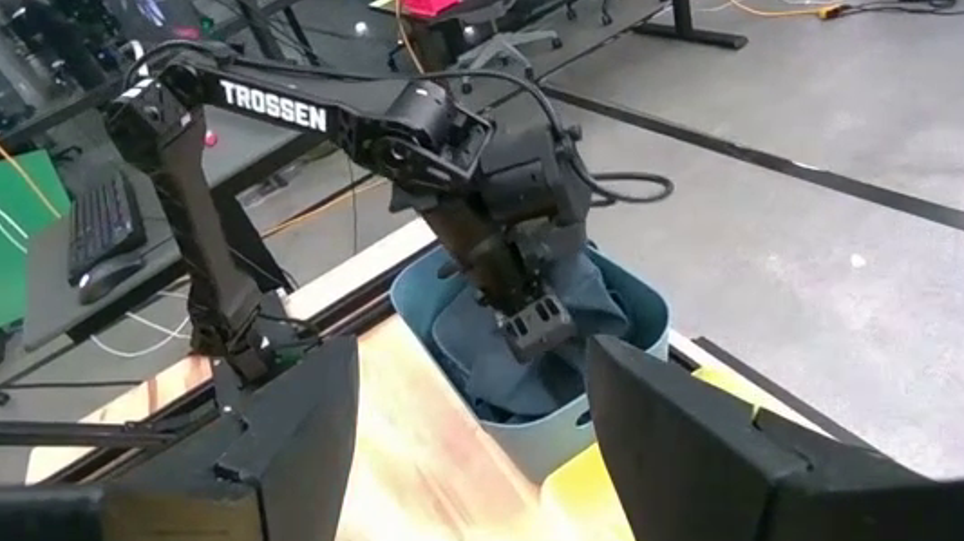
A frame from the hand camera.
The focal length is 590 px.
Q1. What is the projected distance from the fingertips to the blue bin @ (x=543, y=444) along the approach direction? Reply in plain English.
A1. Around 11.4 inches to go.

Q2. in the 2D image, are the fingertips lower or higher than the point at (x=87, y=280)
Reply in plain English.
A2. The fingertips are lower in the 2D image.

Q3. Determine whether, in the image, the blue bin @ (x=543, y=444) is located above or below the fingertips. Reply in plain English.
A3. In the image, the blue bin @ (x=543, y=444) is below the fingertips.

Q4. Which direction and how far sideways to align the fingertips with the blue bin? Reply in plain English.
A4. Close to 3.2 inches to the right.

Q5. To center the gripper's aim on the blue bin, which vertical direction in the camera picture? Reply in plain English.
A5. Should be down.

